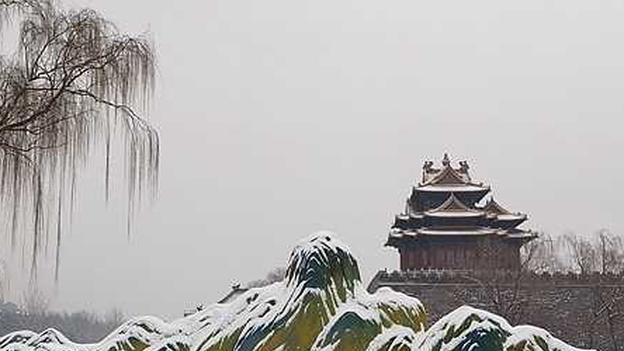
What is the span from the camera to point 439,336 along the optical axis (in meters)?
9.33

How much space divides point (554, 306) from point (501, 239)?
4.68 meters

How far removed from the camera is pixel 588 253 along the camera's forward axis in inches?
1724

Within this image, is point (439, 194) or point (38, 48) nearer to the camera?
point (38, 48)

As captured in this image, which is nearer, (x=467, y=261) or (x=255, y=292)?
(x=255, y=292)

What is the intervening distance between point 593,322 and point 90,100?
2843 cm

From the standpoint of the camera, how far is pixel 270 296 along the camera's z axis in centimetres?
1270

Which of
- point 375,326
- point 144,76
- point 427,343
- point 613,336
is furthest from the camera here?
point 613,336

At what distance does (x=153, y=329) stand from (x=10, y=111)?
472 cm

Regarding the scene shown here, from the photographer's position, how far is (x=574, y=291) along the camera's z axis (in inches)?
1439

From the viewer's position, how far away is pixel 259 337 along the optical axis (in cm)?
1191

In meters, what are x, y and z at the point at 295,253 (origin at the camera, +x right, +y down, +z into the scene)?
(-0.28, 1.33, 13.02)

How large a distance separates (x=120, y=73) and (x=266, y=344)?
5.76 m

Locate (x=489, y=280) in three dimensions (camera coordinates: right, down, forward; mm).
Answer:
(8096, 4815, 35442)

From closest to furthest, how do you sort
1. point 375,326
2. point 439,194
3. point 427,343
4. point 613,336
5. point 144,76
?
1. point 427,343
2. point 375,326
3. point 144,76
4. point 613,336
5. point 439,194

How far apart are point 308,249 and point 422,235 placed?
1056 inches

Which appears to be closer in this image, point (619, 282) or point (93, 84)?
point (93, 84)

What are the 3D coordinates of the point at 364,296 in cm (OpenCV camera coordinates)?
(87, 202, 1265)

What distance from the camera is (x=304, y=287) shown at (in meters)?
12.4

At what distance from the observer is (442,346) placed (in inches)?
363

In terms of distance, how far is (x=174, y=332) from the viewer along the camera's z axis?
12.8 metres

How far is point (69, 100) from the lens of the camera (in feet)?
45.7

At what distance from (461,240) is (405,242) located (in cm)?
284
